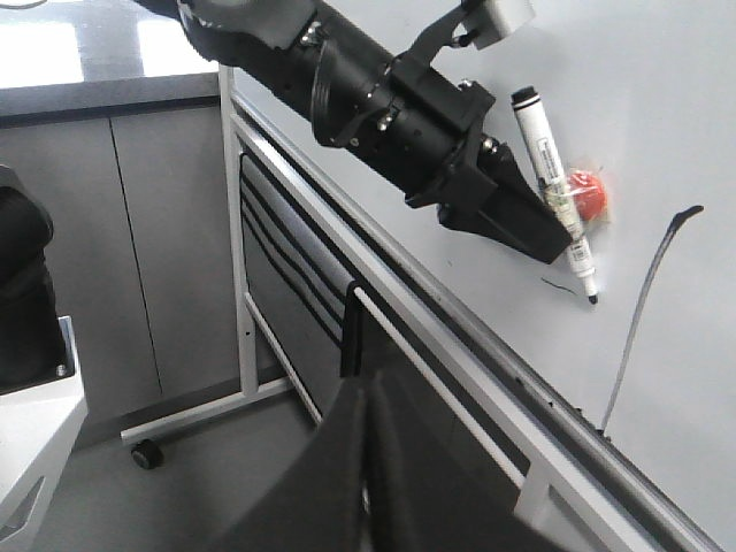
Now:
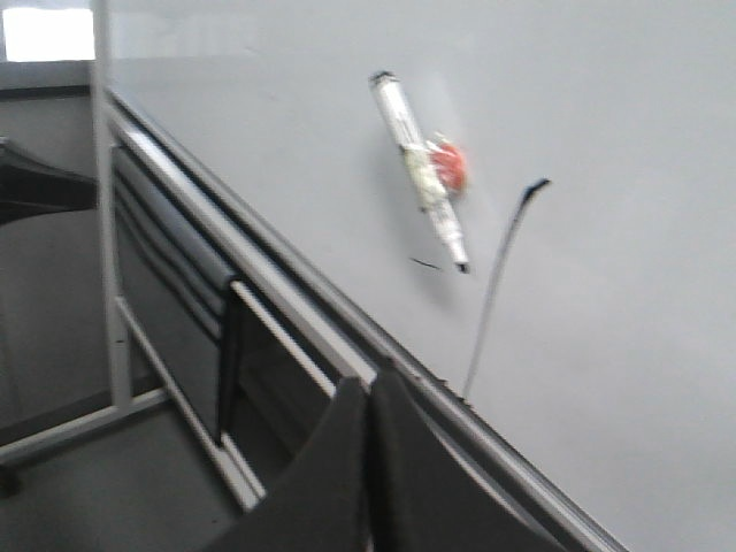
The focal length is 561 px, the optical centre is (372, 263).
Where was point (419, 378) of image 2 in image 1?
[551, 404]
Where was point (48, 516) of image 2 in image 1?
[187, 490]
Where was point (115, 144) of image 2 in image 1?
[242, 150]
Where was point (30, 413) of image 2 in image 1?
[171, 395]
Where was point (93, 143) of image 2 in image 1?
[222, 149]
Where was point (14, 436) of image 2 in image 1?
[158, 415]
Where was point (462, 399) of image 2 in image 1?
[601, 432]
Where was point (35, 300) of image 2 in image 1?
[174, 294]
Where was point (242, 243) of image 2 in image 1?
[362, 251]
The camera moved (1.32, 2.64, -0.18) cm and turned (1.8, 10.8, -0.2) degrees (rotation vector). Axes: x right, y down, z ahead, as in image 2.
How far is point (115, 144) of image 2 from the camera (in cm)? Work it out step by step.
In image 1: (242, 150)
Lens distortion: small
Without the rotation = (242, 150) rotated by (-1.8, -10.8, 0.2) degrees = (126, 161)
Disparity in y = 161 - 144 = 17 px
Pixels from centre = 161 - 263 = -102 px
Depth = (focal length · move down - pixels from centre · move ahead) / disparity = (561 · 2.64 - (-102) · (-0.18)) / 17 = (1481.04 - 18.36) / 17 = 1462.68 / 17 = 86.0 cm
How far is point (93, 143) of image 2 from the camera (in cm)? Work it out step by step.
In image 1: (222, 149)
Lens distortion: small
Without the rotation = (222, 149) rotated by (-1.8, -10.8, 0.2) degrees = (103, 159)
Disparity in y = 159 - 143 = 16 px
Pixels from centre = 159 - 263 = -104 px
Depth = (focal length · move down - pixels from centre · move ahead) / disparity = (561 · 2.64 - (-104) · (-0.18)) / 16 = (1481.04 - 18.72) / 16 = 1462.32 / 16 = 91.4 cm
